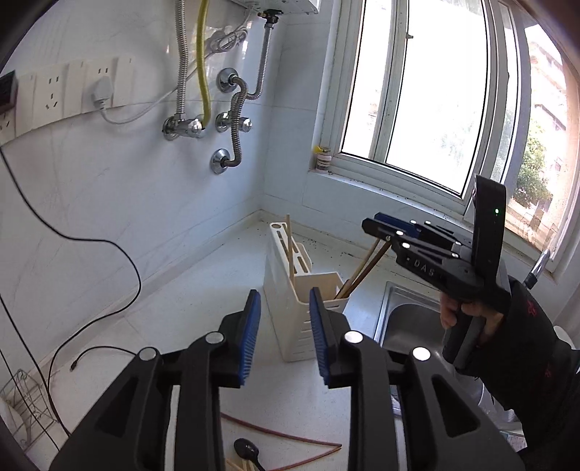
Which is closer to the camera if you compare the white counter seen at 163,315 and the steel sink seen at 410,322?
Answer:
The white counter
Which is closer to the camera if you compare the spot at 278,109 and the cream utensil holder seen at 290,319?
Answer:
The cream utensil holder seen at 290,319
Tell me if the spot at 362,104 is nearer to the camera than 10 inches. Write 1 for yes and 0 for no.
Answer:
0
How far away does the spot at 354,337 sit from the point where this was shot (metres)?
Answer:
0.076 metres
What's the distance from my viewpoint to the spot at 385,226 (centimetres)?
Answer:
22.3 centimetres
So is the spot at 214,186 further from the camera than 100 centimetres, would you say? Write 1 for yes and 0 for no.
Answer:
0
